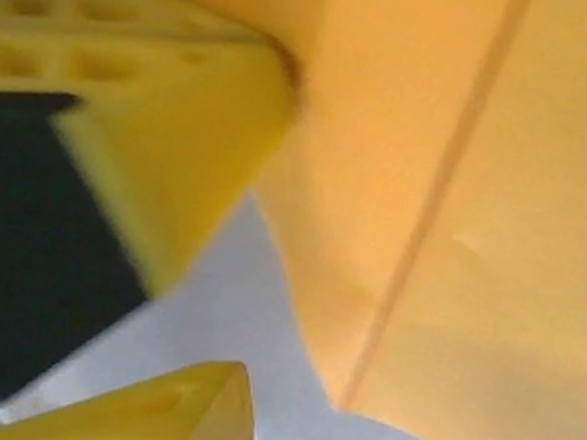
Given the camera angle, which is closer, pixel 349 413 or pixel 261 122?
pixel 261 122

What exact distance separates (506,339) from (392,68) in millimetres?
46

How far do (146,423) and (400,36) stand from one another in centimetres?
6.0

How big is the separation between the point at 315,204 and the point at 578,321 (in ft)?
0.180

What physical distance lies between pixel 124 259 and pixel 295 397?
82mm

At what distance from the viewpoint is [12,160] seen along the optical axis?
0.354 feet

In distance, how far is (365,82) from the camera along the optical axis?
0.392 feet

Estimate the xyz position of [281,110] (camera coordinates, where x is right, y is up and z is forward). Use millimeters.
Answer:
(-2, 19, 133)

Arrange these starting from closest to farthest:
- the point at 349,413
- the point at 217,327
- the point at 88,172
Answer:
the point at 88,172
the point at 349,413
the point at 217,327

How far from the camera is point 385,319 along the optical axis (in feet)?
0.478

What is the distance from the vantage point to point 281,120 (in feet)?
0.437

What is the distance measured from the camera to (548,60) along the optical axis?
0.298 ft

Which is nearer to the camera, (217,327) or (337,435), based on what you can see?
(337,435)

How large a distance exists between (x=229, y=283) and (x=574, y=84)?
0.115 meters

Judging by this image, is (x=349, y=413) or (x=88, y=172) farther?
(x=349, y=413)

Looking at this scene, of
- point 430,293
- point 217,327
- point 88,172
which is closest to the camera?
point 88,172

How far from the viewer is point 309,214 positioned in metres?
0.149

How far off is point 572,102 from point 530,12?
0.040 feet

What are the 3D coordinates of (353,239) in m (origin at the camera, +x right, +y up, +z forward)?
(0.011, -0.003, 0.142)

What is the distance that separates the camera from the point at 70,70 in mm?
118

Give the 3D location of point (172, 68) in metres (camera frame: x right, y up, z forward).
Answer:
(-0.018, 0.023, 0.119)

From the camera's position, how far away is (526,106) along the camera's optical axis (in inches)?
3.82

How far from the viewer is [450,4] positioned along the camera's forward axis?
9.9 cm
